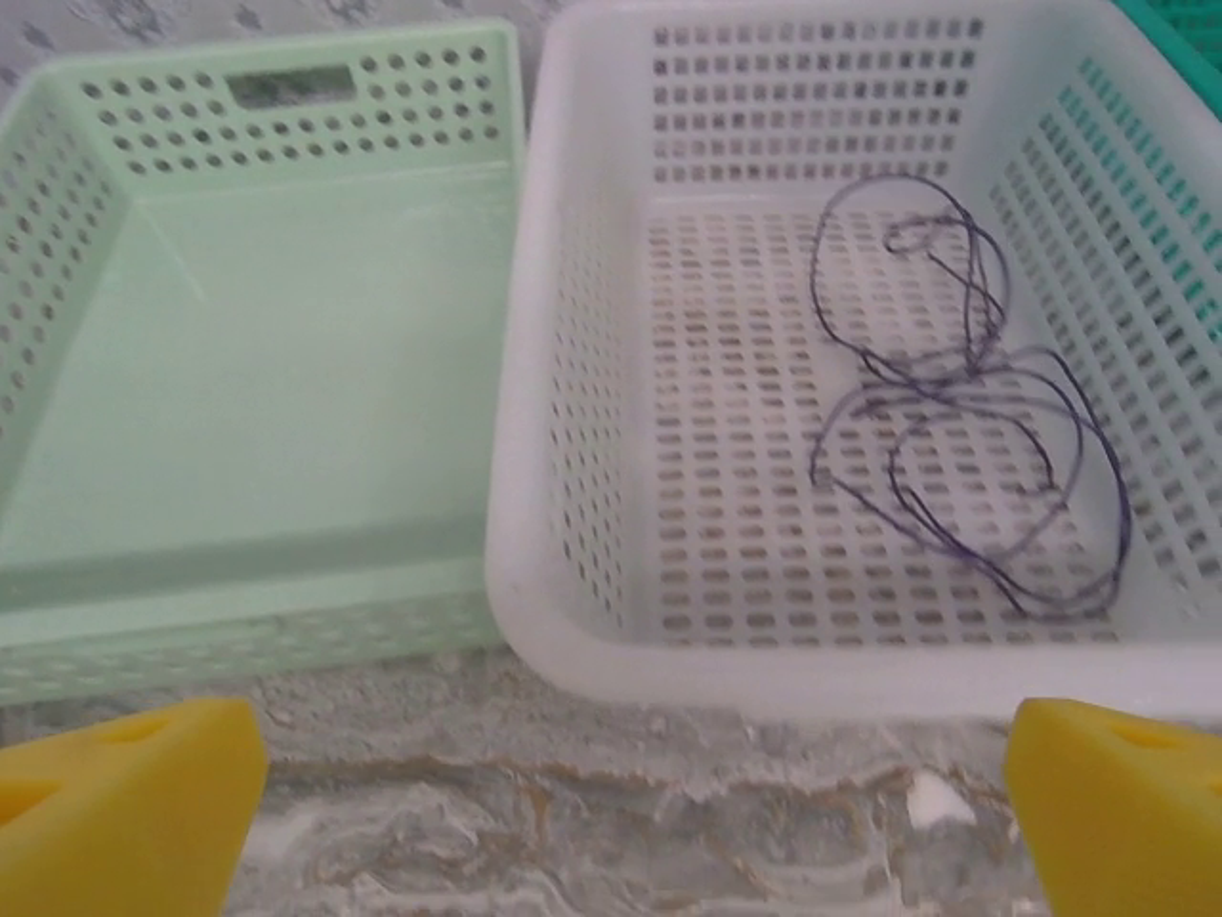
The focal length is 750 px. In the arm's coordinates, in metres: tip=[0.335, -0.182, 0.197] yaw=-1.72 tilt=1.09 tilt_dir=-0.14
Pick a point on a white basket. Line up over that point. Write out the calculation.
White basket: at (673, 564)
Going straight down, the gripper lands at: (636, 911)
Error right in the image ≈ 0.015 m
Error up in the image ≈ 0.118 m
Image right, in the arm's axes = (cos(yaw), sin(yaw)) = (cos(-1.72), sin(-1.72)) = (-0.149, -0.989)
Image up, in the arm's axes = (-sin(yaw), cos(yaw)) = (0.989, -0.149)
Move = error right · image right + error up · image up = 0.015 · (-0.149, -0.989) + 0.118 · (0.989, -0.149) = (0.114, -0.032) m
Target = tip + move = (0.335, -0.182) + (0.114, -0.032) = (0.449, -0.214) m
Distance to move = √(0.114² + (-0.032)²) = 0.118 m
Lined up before the move (within 0.02 m)? 0.118 ≥ 0.02, so no
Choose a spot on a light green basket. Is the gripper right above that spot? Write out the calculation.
Light green basket: at (256, 237)
Going straight down, the gripper lands at: (636, 911)
Error right in the image ≈ -0.215 m
Error up in the image ≈ 0.327 m
Image right, in the arm's axes = (cos(yaw), sin(yaw)) = (cos(-1.72), sin(-1.72)) = (-0.149, -0.989)
Image up, in the arm's axes = (-sin(yaw), cos(yaw)) = (0.989, -0.149)
Move = error right · image right + error up · image up = -0.215 · (-0.149, -0.989) + 0.327 · (0.989, -0.149) = (0.355, 0.164) m
Target = tip + move = (0.335, -0.182) + (0.355, 0.164) = (0.690, -0.018) m
Distance to move = √(0.355² + 0.164²) = 0.391 m
Lined up (within 0.02 m)? 0.391 ≥ 0.02, so no
